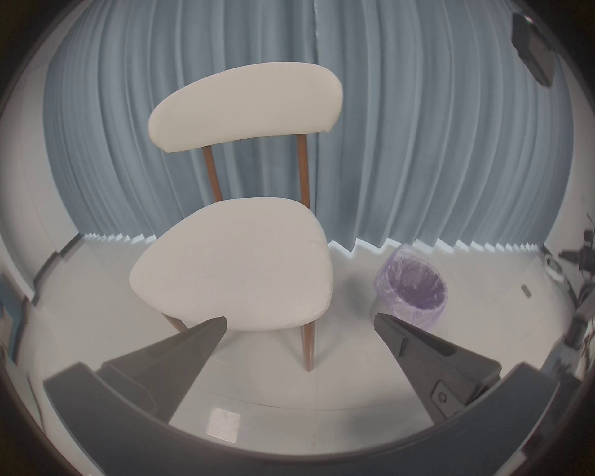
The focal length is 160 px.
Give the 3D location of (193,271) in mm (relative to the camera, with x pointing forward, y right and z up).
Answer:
(245, -178, -57)

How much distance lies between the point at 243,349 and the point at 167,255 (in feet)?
1.47

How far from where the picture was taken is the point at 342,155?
2.138 ft

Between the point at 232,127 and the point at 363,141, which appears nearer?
the point at 232,127

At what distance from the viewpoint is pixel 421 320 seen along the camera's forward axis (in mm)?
345

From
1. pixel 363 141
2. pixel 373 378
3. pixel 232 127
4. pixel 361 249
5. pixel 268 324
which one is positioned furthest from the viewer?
pixel 361 249

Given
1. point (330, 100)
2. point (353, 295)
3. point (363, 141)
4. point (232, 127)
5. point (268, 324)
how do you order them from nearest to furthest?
1. point (268, 324)
2. point (330, 100)
3. point (232, 127)
4. point (363, 141)
5. point (353, 295)

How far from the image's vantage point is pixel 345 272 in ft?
2.58

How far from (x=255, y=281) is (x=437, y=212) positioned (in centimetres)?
101.4

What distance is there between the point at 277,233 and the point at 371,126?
0.57m

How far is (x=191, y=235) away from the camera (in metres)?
0.32

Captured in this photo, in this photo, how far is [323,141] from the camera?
0.55 metres

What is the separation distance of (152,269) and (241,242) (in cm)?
18.7

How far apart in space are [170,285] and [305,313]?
223 millimetres

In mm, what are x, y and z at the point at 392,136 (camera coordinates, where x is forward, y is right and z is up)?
(549, 405, 432)

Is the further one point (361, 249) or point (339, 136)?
point (361, 249)

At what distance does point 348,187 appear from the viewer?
71.1 centimetres

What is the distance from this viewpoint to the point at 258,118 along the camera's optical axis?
312 millimetres

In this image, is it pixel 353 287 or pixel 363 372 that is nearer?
pixel 363 372

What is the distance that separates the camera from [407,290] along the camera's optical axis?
51.2 cm

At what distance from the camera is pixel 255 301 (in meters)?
0.20

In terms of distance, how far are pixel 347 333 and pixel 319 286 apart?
18.45 inches

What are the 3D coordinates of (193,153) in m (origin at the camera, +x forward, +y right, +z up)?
(0.575, -0.449, 0.369)
